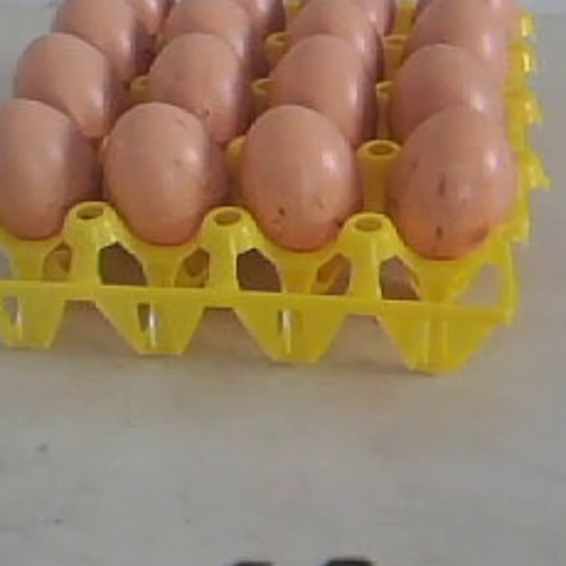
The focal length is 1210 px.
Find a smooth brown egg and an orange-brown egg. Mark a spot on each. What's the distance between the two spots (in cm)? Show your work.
Smooth brown egg: pixel (451, 180), depth ≈ 41.5 cm
Orange-brown egg: pixel (326, 77), depth ≈ 44.4 cm
Gap in the image plane ≈ 5.9 cm
Depth gap = 44.4 - 41.5 = 2.9 cm
Total distance = √(gap in the image plane² + depth gap²) = √(5.9² + 2.9²) = 6.6 cm
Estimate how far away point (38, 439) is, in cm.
40.0
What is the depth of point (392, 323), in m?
0.42
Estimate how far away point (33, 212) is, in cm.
42.7
